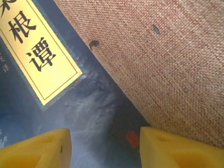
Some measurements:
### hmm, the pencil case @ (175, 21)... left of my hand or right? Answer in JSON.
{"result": "right"}

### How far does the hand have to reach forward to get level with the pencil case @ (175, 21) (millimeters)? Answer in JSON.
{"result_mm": 7}

